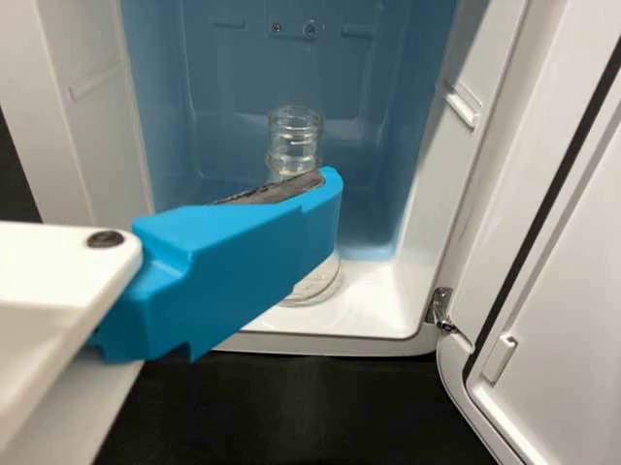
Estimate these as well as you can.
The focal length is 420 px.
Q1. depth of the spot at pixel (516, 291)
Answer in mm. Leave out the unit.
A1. 219

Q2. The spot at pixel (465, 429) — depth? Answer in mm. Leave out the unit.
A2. 282

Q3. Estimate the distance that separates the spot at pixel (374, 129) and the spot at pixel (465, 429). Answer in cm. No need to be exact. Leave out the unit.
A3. 28

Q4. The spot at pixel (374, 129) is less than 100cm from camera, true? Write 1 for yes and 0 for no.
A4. 1

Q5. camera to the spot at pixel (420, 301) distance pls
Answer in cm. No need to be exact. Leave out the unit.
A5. 29

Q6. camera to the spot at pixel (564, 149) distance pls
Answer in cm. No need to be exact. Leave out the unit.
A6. 18

